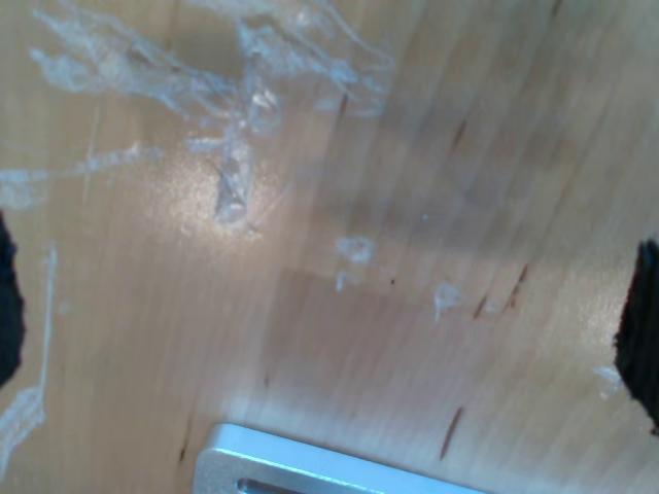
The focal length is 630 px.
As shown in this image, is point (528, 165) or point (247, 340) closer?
point (528, 165)

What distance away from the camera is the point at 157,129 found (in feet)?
0.368

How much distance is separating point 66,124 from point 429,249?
0.229 feet

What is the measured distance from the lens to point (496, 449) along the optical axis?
137 millimetres

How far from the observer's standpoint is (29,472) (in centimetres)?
16.5

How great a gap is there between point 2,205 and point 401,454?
0.324 ft

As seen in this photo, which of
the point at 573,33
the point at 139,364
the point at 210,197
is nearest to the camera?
the point at 573,33

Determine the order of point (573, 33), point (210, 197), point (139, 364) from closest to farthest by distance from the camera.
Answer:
point (573, 33), point (210, 197), point (139, 364)

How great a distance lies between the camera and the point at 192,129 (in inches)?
4.38

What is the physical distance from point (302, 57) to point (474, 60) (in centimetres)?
2.7

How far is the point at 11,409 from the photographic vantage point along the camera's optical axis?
0.504ft

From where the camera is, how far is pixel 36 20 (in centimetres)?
10.6

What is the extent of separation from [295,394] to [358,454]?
0.070ft

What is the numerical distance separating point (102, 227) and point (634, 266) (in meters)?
0.099

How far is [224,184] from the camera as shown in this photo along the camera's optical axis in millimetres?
115

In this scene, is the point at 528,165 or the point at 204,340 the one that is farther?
the point at 204,340

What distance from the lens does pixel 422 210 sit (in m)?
0.112

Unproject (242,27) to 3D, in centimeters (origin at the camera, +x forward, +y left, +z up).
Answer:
(10.1, 1.5, 3.5)

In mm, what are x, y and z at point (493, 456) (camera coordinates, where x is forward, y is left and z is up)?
(138, -34, -46)

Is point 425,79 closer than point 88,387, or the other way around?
point 425,79

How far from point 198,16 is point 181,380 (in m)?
0.078

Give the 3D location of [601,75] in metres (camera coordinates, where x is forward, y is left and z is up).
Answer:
(0.097, -0.041, 0.026)

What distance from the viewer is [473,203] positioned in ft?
0.361
